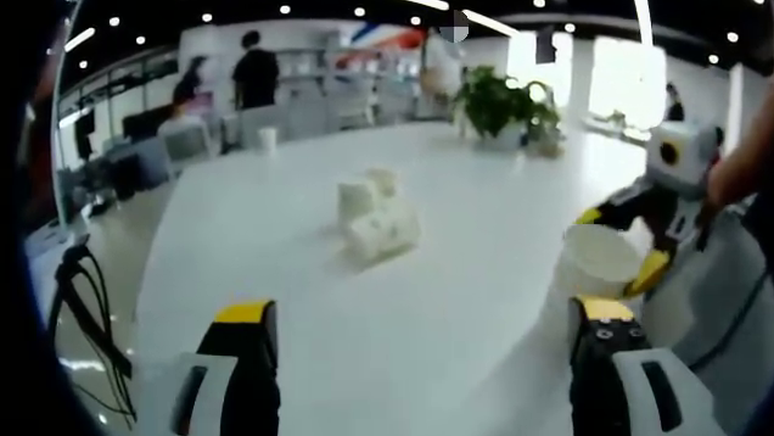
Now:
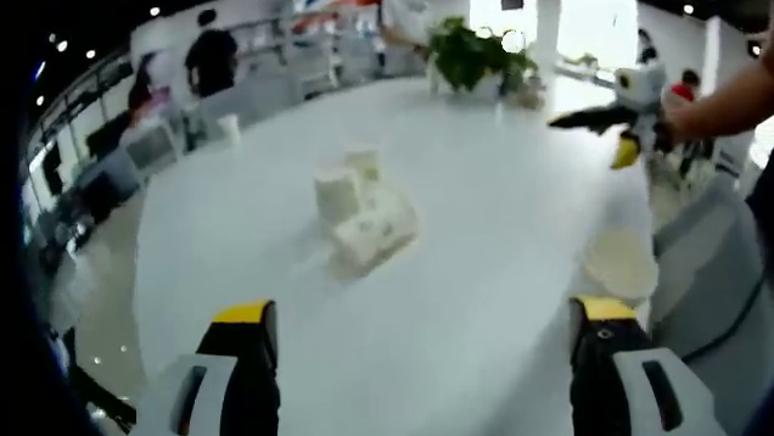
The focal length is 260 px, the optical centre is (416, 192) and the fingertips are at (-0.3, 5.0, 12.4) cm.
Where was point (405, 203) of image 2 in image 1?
[413, 212]
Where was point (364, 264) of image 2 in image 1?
[372, 259]
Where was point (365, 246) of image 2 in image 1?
[374, 242]
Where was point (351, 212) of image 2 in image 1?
[365, 211]
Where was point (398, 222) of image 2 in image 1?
[403, 228]
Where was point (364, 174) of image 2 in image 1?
[382, 191]
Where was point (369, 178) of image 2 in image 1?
[385, 195]
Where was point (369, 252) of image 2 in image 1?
[376, 249]
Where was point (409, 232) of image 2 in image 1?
[412, 241]
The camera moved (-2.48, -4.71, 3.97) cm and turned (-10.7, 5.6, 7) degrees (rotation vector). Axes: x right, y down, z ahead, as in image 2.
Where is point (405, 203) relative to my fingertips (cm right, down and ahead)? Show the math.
Same point in image 1: (413, 212)
Lens distortion: small
Corrected for the turn = (413, 212) rotated by (10.7, -5.6, -7) degrees = (387, 165)
Shift in y = 165 − 203 = -38 px
Pixels from centre = 165 − 192 = -27 px
Depth = (focal length × move down − pixels from centre × move ahead) ÷ shift = (260 × (-4.71) − (-27) × 3.97) ÷ (-38) = (-1224.6 − (-107.19)) ÷ (-38) = -1117.41 ÷ (-38) = 29.4 cm
Right of the camera = (x − centre x) × depth ÷ focal length = (405 − 416) × 29.4 ÷ 260 = -1.2 cm
Down from the camera = (y − centre y) × depth ÷ focal length = (203 − 192) × 29.4 ÷ 260 = 1.2 cm
From the fingertips = (right, down, depth) − fingertips = (-1.2, 1.2, 29.4) − (-0.3, 5.0, 12.4) = (-0.9, -3.8, 17.0) cm
Between the fingers? no
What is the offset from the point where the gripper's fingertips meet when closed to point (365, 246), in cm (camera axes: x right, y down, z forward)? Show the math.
Same point in image 1: (374, 242)
Lens distortion: small
Corrected for the turn = (374, 242) rotated by (10.7, -5.6, -7) degrees = (352, 200)
Shift in y = 200 − 246 = -46 px
Pixels from centre = 200 − 192 = 8 px
Depth = (focal length × move down − pixels from centre × move ahead) ÷ shift = (260 × (-4.71) − 8 × 3.97) ÷ (-46) = (-1224.6 − 31.76) ÷ (-46) = -1256.36 ÷ (-46) = 27.3 cm
Right of the camera ≈ -5.4 cm
Down from the camera ≈ 5.8 cm
From the fingertips = (right, down, depth) − fingertips = (-5.4, 5.8, 27.3) − (-0.3, 5.0, 12.4) = (-5.1, 0.8, 14.9) cm
Between the fingers? no
